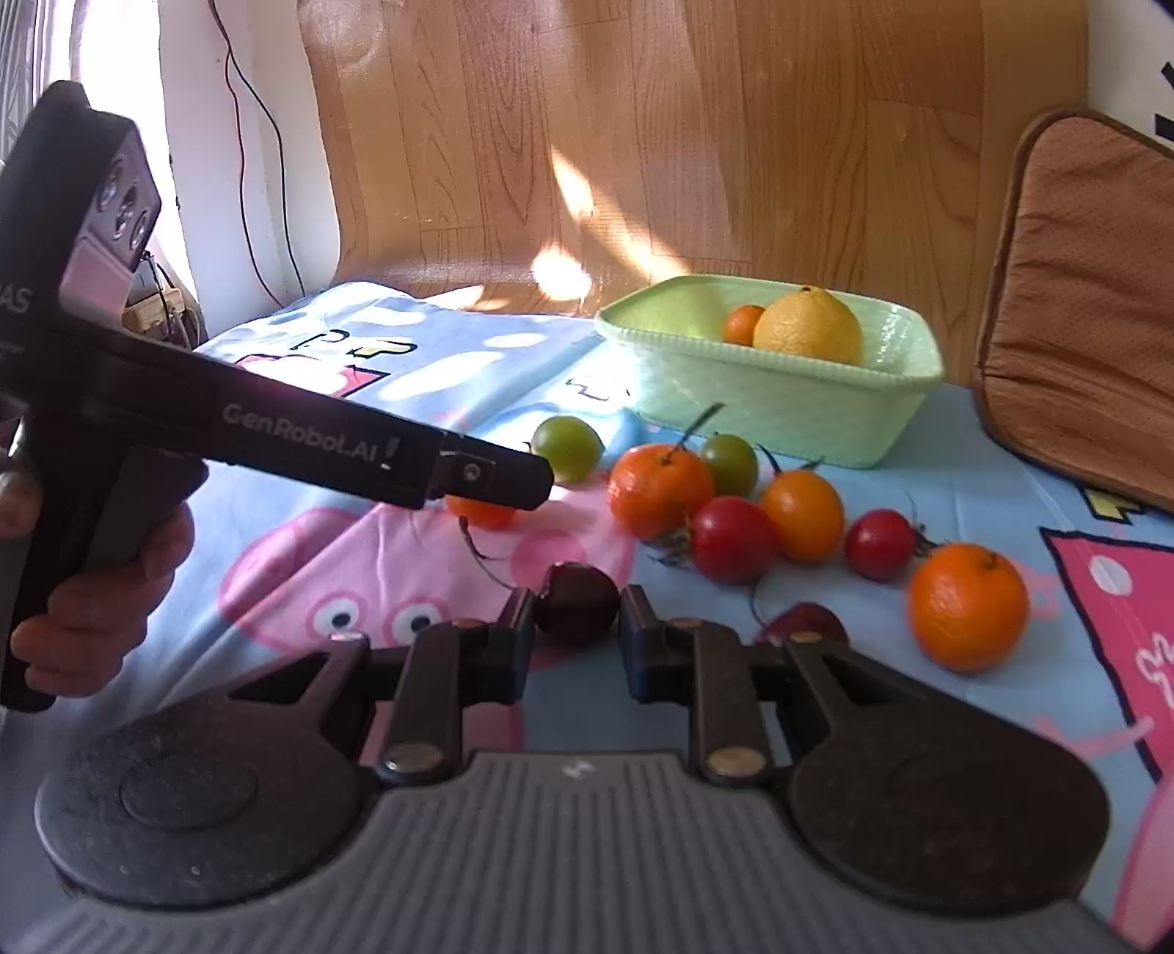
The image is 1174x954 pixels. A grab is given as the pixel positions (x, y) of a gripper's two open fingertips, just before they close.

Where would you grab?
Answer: [[578, 553], [729, 476]]

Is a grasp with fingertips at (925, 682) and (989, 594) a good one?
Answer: Yes

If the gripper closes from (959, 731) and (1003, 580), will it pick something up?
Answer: Yes

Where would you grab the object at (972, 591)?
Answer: [[847, 586], [1041, 617]]

